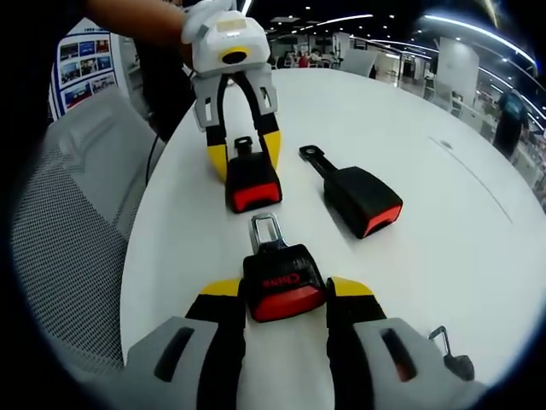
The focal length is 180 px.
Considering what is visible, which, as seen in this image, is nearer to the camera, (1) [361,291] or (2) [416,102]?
(1) [361,291]

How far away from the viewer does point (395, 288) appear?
0.351 feet

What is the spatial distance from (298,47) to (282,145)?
6.34m

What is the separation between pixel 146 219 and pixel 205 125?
130 mm

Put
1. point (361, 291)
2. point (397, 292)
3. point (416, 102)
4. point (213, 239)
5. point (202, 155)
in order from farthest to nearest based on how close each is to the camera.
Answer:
point (416, 102)
point (202, 155)
point (213, 239)
point (397, 292)
point (361, 291)

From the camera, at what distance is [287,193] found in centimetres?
18.7

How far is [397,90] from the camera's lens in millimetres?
693

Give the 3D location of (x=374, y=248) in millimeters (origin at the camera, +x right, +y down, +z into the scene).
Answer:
(82, 41, 134)

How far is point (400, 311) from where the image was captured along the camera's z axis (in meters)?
0.09

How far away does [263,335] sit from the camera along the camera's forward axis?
3.77 inches

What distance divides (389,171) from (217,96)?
0.23m

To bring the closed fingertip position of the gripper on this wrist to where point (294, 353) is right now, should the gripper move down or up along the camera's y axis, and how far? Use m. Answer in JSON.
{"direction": "down", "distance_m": 0.037}

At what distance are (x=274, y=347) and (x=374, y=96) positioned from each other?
73.7 cm

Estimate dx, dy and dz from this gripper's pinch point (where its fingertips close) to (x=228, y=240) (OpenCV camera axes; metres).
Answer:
(-0.048, -0.027, 0.026)

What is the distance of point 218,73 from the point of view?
149mm

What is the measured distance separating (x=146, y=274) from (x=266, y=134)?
0.20 meters

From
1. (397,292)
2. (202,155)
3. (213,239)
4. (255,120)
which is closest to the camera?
(397,292)

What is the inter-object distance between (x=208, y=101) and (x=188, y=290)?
188mm

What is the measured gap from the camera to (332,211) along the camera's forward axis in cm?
16.6

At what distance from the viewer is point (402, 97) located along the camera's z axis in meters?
0.57

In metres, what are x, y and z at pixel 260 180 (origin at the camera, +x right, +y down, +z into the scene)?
(-0.016, -0.019, 0.165)

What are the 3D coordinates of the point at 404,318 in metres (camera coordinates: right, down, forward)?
(0.095, 0.088, 0.088)

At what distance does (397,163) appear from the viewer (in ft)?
0.71

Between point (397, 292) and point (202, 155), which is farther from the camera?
point (202, 155)

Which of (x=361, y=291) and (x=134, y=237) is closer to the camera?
(x=361, y=291)

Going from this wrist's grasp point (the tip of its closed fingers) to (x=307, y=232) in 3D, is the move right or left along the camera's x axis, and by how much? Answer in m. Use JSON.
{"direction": "right", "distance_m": 0.021}

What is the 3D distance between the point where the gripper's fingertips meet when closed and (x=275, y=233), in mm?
44
